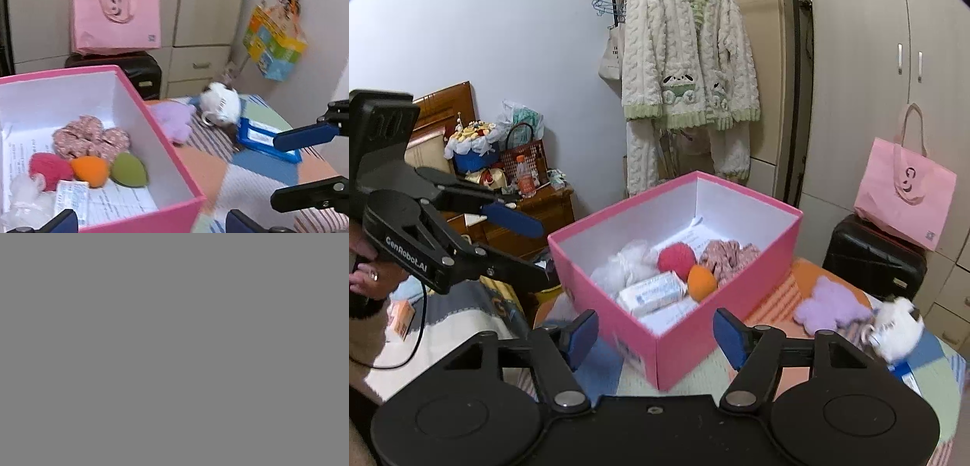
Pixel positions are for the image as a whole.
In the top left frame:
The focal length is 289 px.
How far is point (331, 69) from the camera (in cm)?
83.2
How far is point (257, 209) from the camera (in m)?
0.389
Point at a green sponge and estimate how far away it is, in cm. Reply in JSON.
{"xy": [130, 170], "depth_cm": 38.5}
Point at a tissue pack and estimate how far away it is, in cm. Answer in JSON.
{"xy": [71, 196], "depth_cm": 34.2}
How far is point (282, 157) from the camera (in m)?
0.474
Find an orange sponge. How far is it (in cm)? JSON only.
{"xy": [90, 171], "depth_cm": 37.4}
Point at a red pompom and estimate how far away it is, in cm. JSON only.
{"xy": [49, 169], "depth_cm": 35.8}
